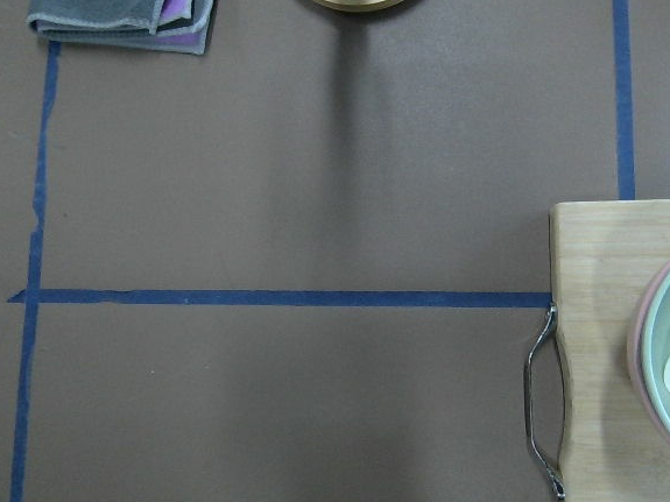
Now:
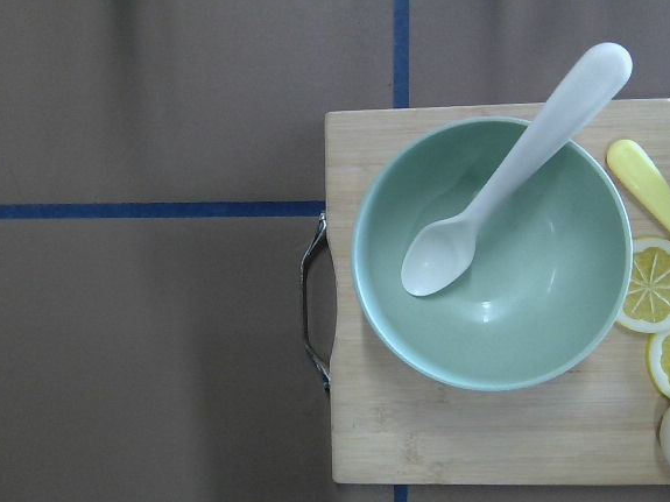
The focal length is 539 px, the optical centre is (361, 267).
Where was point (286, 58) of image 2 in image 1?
[504, 149]
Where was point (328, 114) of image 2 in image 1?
[558, 205]
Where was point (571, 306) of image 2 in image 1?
out of view
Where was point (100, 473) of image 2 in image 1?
out of view
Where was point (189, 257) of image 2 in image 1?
[401, 349]
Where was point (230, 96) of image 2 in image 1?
[446, 185]
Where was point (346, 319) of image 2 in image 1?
[583, 421]
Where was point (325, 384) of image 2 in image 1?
[558, 493]
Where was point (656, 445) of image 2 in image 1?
out of view
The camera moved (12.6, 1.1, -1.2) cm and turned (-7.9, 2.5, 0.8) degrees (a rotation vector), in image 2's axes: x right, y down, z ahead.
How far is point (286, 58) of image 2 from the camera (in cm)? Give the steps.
In image 1: (504, 149)
Lens distortion: small
Without the rotation = (504, 149) rotated by (7.9, -2.5, -0.8) degrees = (482, 68)
Disparity in x = 482 - 286 = 196 px
Pixels from centre = 482 - 361 = 121 px
Depth = (focal length · move right - pixels from centre · move ahead) / disparity = (539 · 12.6 - 121 · (-1.2)) / 196 = (6791.4 - (-145.2)) / 196 = 6936.6 / 196 = 35.4 cm
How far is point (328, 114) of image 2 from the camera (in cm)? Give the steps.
In image 1: (558, 205)
Lens distortion: small
Without the rotation = (558, 205) rotated by (7.9, -2.5, -0.8) degrees = (535, 127)
Disparity in x = 535 - 328 = 207 px
Pixels from centre = 535 - 361 = 174 px
Depth = (focal length · move right - pixels from centre · move ahead) / disparity = (539 · 12.6 - 174 · (-1.2)) / 207 = (6791.4 - (-208.8)) / 207 = 7000.2 / 207 = 33.8 cm
